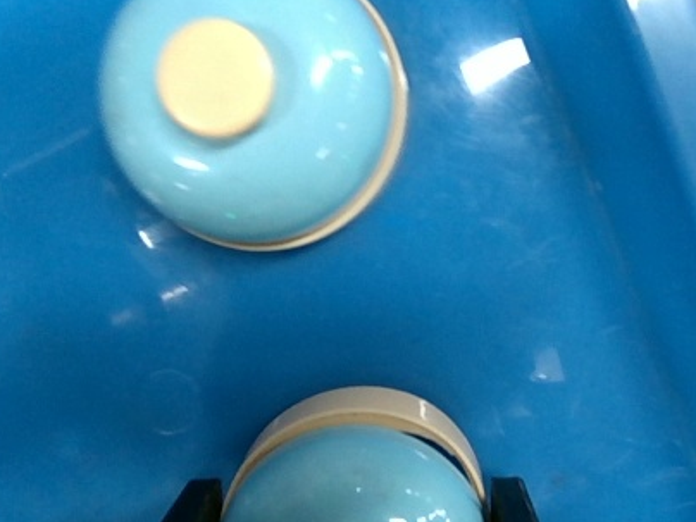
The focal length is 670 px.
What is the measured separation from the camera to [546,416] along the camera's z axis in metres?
0.16

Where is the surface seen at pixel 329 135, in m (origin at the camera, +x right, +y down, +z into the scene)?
(-0.003, -0.023, 0.124)

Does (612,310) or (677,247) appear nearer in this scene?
(677,247)

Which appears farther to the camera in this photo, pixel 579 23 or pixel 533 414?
pixel 533 414

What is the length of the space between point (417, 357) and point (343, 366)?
0.02 meters

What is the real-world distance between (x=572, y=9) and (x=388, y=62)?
1.56 inches

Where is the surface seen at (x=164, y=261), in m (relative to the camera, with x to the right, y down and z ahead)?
(-0.044, 0.000, 0.165)

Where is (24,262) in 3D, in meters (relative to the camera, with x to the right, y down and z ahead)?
(-0.079, 0.000, 0.169)

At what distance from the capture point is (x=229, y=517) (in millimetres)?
136

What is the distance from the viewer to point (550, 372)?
15.7 cm

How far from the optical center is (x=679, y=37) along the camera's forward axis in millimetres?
119

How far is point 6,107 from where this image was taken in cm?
16.5

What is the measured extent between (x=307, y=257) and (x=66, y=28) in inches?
3.07

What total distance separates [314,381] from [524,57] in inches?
3.60

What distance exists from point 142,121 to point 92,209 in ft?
0.16

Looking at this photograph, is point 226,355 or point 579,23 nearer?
point 579,23

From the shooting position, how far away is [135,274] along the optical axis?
166 millimetres

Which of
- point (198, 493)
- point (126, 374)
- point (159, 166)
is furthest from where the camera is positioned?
point (126, 374)

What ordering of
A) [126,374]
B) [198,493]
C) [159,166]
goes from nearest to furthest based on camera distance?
[159,166] < [198,493] < [126,374]

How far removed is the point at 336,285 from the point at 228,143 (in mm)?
52

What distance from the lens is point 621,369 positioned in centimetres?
15.4

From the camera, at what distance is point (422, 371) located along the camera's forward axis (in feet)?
0.53

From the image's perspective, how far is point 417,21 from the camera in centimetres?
15.1
